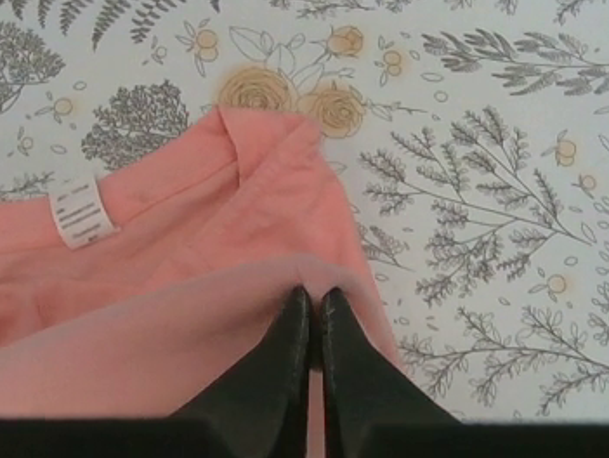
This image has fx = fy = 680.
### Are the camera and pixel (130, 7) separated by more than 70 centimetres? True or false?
false

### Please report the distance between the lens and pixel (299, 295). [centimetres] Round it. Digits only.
14

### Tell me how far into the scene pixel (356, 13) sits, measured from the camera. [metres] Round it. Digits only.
0.36

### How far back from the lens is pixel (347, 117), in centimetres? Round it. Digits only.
35

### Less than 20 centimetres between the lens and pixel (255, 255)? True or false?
false

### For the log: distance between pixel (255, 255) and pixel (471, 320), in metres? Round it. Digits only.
0.11

